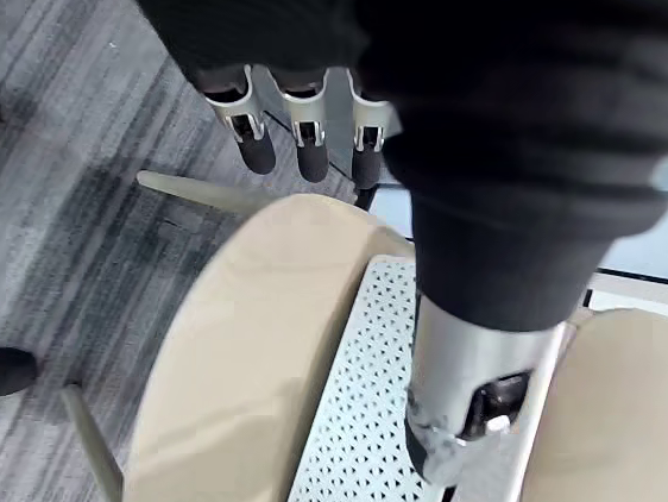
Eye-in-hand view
depth at point <20, 205>: 21 inches
camera range to point <313, 159>: 6 inches
point <82, 394> distance from lens: 23 inches
point <665, 371> camera range: 13 inches
point <298, 91> depth from viewpoint: 4 inches
direct distance point <313, 159>–point <298, 91>: 2 inches
